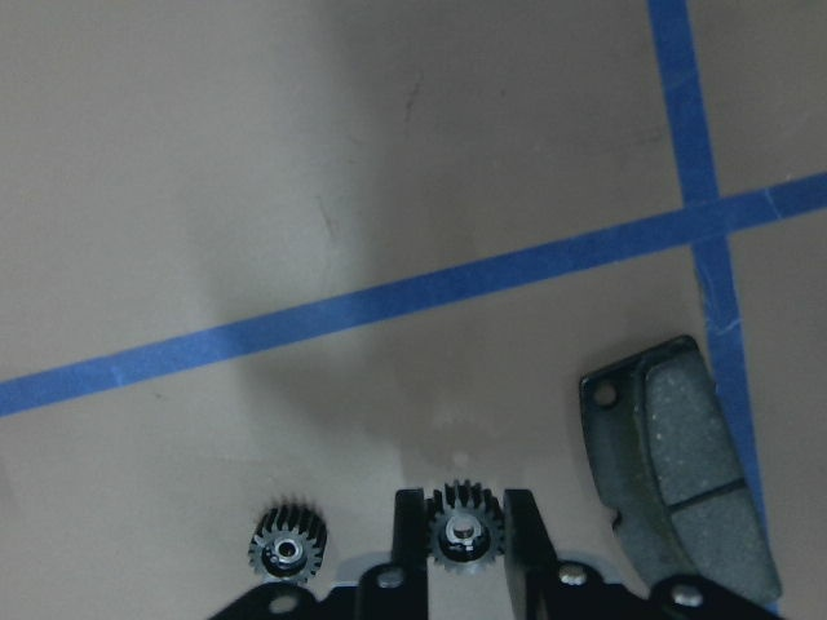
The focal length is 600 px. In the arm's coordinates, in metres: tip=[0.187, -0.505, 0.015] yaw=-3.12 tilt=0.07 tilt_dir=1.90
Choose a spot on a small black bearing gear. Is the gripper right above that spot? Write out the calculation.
Small black bearing gear: at (458, 528)
Going straight down, the gripper lands at: (463, 527)
Gap right in the picture: about -0.002 m
Gap up in the picture: about 0.004 m
Picture right, in the arm's axes = (cos(yaw), sin(yaw)) = (cos(-3.12), sin(-3.12)) = (-1.000, -0.022)
Picture up, in the arm's axes = (-sin(yaw), cos(yaw)) = (0.022, -1.000)
Move = gap right * picture right + gap up * picture up = -0.002 * (-1.000, -0.022) + 0.004 * (0.022, -1.000) = (0.002, -0.004) m
Goal = tip + move = (0.187, -0.505) + (0.002, -0.004) = (0.189, -0.509) m
Distance to move = sqrt(0.002^2 + (-0.004)^2) = 0.004 m
Lined up (within 0.02 m)? 0.004 < 0.02, so yes
